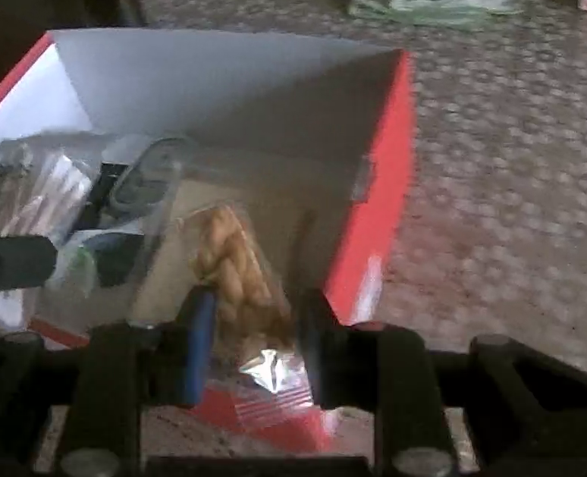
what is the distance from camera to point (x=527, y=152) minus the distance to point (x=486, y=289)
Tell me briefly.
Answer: by 5.6 centimeters
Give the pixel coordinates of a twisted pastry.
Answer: (x=234, y=258)
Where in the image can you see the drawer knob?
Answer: I'd need a view that shows the drawer knob, and this one doesn't.
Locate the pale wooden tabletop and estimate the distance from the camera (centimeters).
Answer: I'd need a view that shows the pale wooden tabletop, and this one doesn't.
